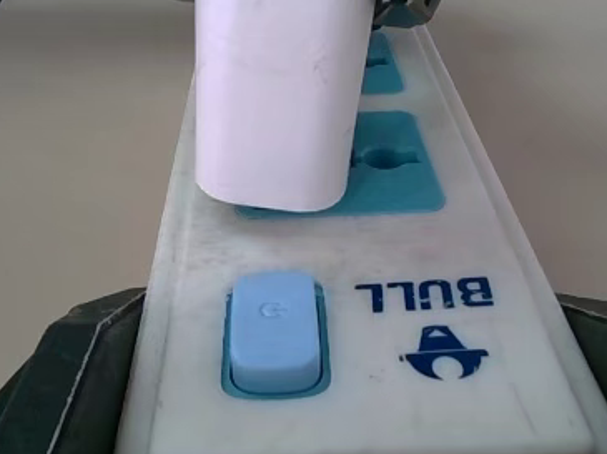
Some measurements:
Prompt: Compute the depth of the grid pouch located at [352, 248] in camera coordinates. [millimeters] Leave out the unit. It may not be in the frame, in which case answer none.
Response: none

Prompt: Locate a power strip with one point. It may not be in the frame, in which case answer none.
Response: [434, 350]

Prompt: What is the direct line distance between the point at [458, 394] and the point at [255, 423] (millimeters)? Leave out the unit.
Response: 23

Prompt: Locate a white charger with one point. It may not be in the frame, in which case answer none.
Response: [275, 34]

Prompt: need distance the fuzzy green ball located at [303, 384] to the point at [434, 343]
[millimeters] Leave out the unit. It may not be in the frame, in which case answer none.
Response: none

